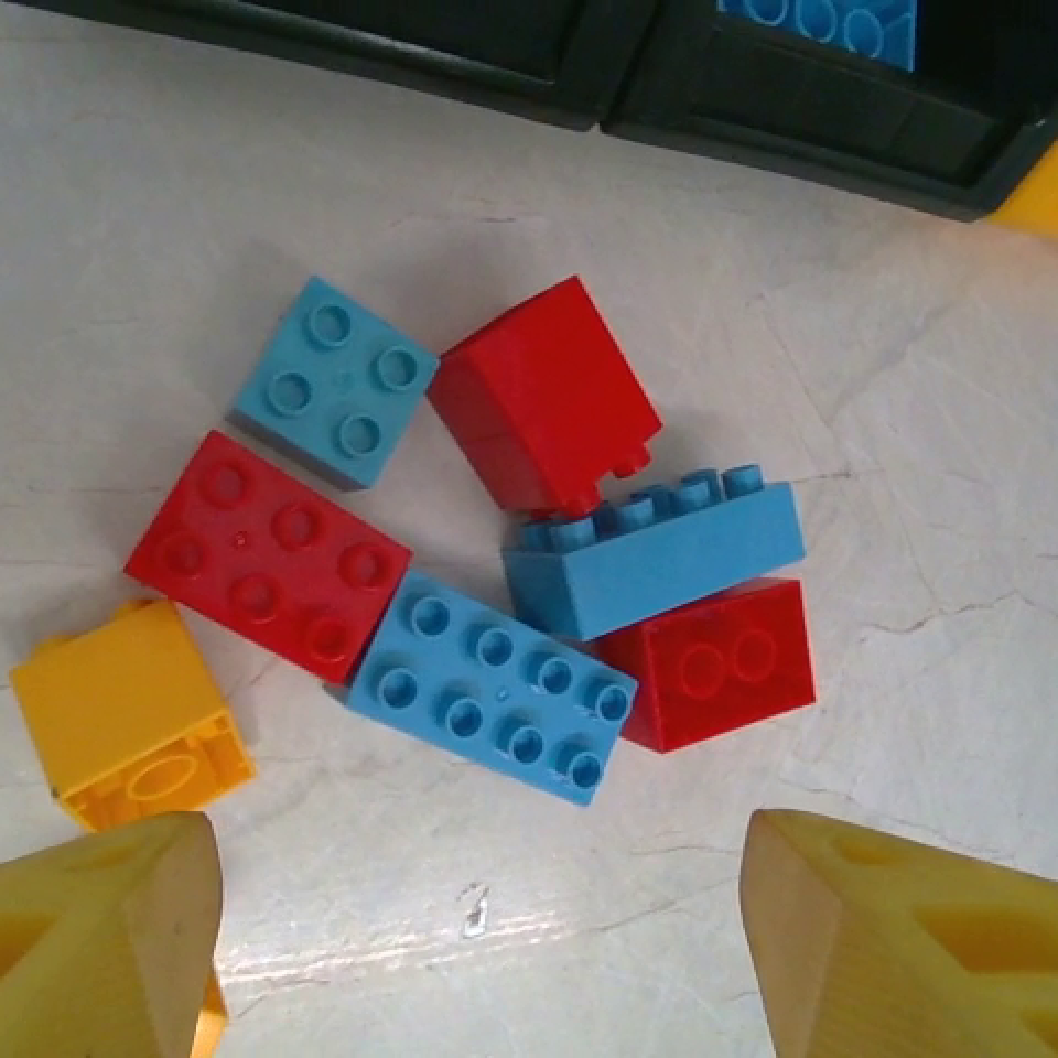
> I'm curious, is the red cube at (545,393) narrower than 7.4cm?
yes
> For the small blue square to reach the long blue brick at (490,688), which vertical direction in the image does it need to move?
down
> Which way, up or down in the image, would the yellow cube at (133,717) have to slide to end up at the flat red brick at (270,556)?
up
